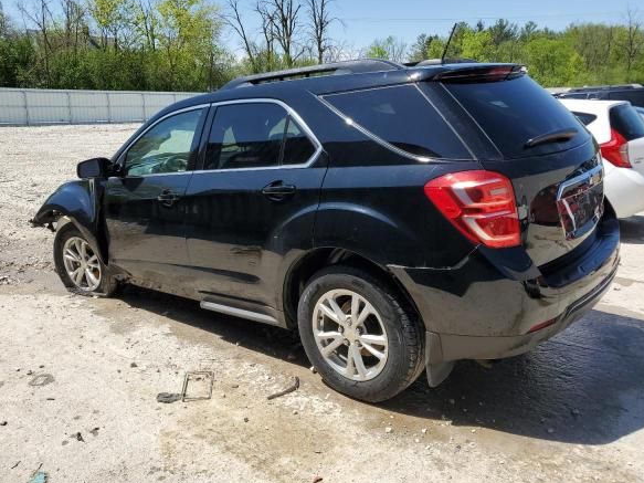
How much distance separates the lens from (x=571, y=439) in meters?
3.04

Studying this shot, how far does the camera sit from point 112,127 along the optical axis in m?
34.6

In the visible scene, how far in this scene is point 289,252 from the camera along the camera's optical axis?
3.49 metres

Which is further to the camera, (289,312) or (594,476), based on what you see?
(289,312)

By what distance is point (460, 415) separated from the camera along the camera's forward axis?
3.30 meters

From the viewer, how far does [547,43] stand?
66419 millimetres

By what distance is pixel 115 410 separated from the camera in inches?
134

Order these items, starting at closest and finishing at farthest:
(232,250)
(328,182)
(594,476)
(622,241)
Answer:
(594,476)
(328,182)
(232,250)
(622,241)

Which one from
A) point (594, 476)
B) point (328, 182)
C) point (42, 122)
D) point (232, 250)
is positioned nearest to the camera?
point (594, 476)

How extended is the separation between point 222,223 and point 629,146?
531 cm

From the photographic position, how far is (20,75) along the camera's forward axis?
147 feet

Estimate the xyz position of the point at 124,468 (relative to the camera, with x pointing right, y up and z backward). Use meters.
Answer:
(-0.96, -1.10, -2.88)

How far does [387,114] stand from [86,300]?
139 inches

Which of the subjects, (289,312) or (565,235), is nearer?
(565,235)

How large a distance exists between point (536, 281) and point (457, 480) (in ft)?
3.28

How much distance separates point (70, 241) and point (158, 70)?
53.7 meters

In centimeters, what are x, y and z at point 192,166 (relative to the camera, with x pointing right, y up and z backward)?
(-92, 54, -422)

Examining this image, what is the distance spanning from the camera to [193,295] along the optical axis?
4386 mm

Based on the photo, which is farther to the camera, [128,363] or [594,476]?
[128,363]

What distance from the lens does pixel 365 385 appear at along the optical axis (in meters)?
3.35

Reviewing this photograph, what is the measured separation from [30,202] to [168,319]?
20.8ft

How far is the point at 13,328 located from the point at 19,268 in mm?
1994

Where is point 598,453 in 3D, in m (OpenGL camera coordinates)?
(1.35, -1.04, -2.92)
